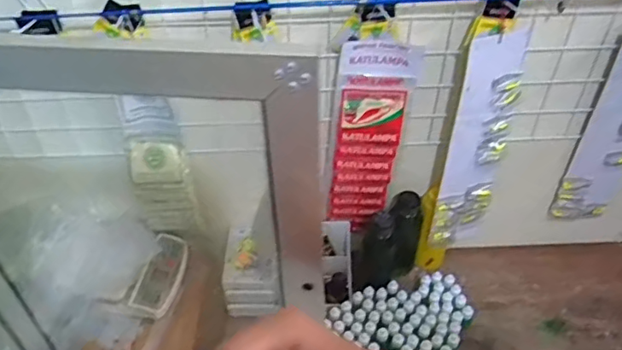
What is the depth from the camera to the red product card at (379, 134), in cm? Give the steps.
Edges: (384, 39), (339, 220)
Physical span across the view: about 30.5 cm
Span in the image = sqrt((384 - 339)^2 + (220 - 39)^2) = 187 px
Focal length: about 570 px
Depth = focal length * physical span / span in the image = 570 * 30.5 / 187 = 93.0 cm
